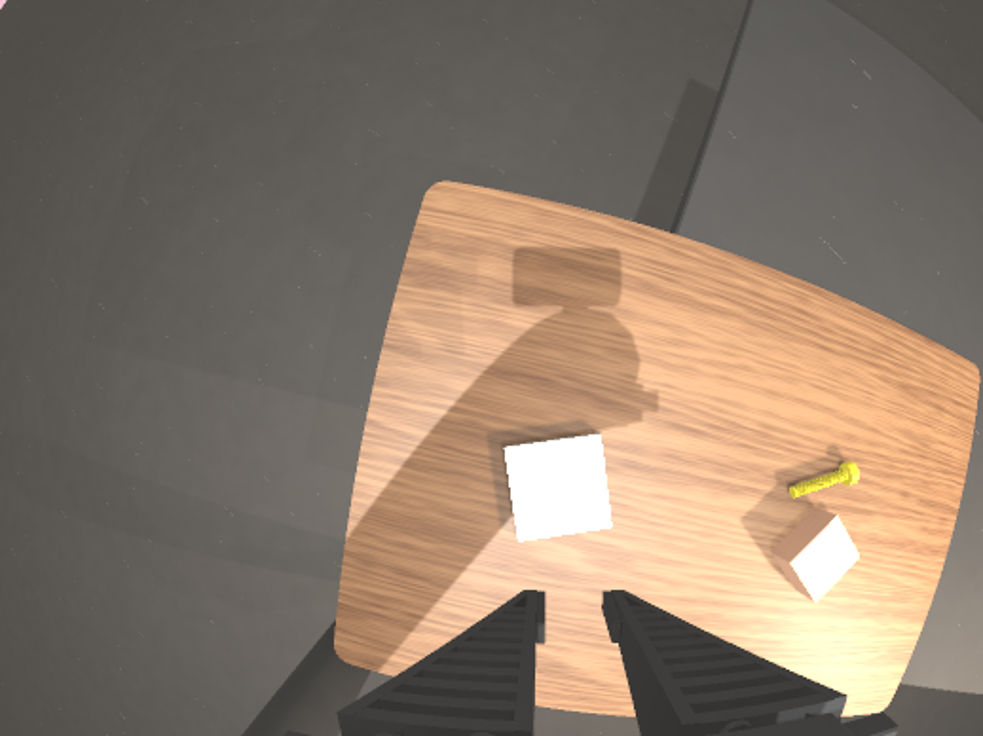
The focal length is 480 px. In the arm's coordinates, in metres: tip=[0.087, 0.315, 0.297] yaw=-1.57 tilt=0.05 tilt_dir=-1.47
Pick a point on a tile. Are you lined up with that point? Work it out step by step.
Tile: at (558, 486)
Going straight down, the gripper lands at: (540, 487)
Gap right in the picture ≈ 0.013 m
Gap up in the picture ≈ 0.001 m
Picture right, in the arm's axes = (cos(yaw), sin(yaw)) = (cos(-1.57), sin(-1.57)) = (0.001, -1.000)
Picture up, in the arm's axes = (-sin(yaw), cos(yaw)) = (1.000, 0.001)
Move = gap right × picture right + gap up × picture up = 0.013 × (0.001, -1.000) + 0.001 × (1.000, 0.001) = (0.001, -0.013) m
Goal = tip + move = (0.087, 0.315) + (0.001, -0.013) = (0.088, 0.302) m
Length of the move = √(0.001² + (-0.013)²) = 0.013 m
Lined up (within 0.02 m)? 0.013 < 0.02, so yes
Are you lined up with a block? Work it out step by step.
Block: at (816, 552)
Going straight down, the gripper lands at: (540, 487)
Gap right in the picture ≈ 0.214 m
Gap up in the picture ≈ -0.052 m
Picture right, in the arm's axes = (cos(yaw), sin(yaw)) = (cos(-1.57), sin(-1.57)) = (0.001, -1.000)
Picture up, in the arm's axes = (-sin(yaw), cos(yaw)) = (1.000, 0.001)
Move = gap right × picture right + gap up × picture up = 0.214 × (0.001, -1.000) + (-0.052) × (1.000, 0.001) = (-0.052, -0.214) m
Goal = tip + move = (0.087, 0.315) + (-0.052, -0.214) = (0.035, 0.101) m
Length of the move = √((-0.052)² + (-0.214)²) = 0.220 m
Lined up (within 0.02 m)? 0.220 ≥ 0.02, so no
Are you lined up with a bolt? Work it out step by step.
Bolt: at (820, 482)
Going straight down, the gripper lands at: (540, 487)
Gap right in the picture ≈ 0.224 m
Gap up in the picture ≈ 0.000 m
Picture right, in the arm's axes = (cos(yaw), sin(yaw)) = (cos(-1.57), sin(-1.57)) = (0.001, -1.000)
Picture up, in the arm's axes = (-sin(yaw), cos(yaw)) = (1.000, 0.001)
Move = gap right × picture right + gap up × picture up = 0.224 × (0.001, -1.000) + 0.000 × (1.000, 0.001) = (0.000, -0.224) m
Goal = tip + move = (0.087, 0.315) + (0.000, -0.224) = (0.087, 0.091) m
Length of the move = √(0.000² + (-0.224)²) = 0.224 m
Lined up (within 0.02 m)? 0.224 ≥ 0.02, so no
